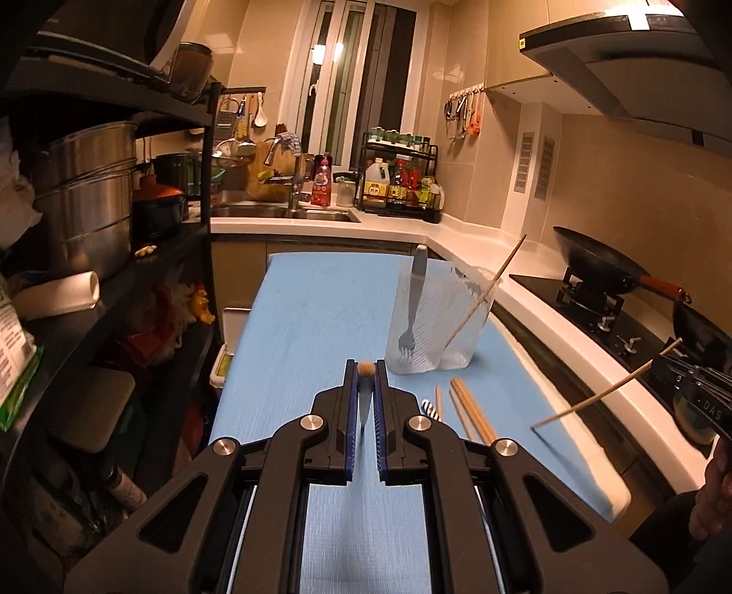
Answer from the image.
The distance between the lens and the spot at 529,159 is 988 millimetres.
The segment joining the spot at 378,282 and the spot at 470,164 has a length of 820 millimetres.
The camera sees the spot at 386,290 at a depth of 648 millimetres.
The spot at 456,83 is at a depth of 1121 millimetres.
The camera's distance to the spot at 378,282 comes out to 685 millimetres.
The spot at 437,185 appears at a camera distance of 1289 millimetres.
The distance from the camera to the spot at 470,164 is 1097 millimetres.
